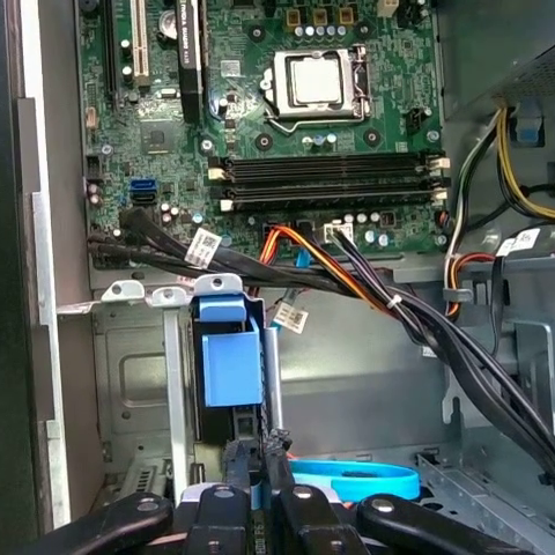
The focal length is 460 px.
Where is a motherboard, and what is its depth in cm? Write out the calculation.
Pixel: (241, 118)
Endpoints: (84, 127), (439, 127)
Span in pixels = 439 − 84 = 355 px
Physical span ≈ 24.3 cm
Depth = focal length × physical span / span in pixels = 460 × 24.3 / 355 = 31.5 cm
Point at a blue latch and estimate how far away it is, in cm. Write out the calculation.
Pixel: (232, 367)
Endpoints: (227, 294), (235, 405)
Span in pixels = √((235 − 227)² + (405 − 294)²) = 111 px
Physical span ≈ 4.0 cm
Depth = focal length × physical span / span in pixels = 460 × 4.0 / 111 = 16.6 cm
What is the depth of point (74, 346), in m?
0.264
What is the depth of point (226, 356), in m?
0.166
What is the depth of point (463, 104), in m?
0.308
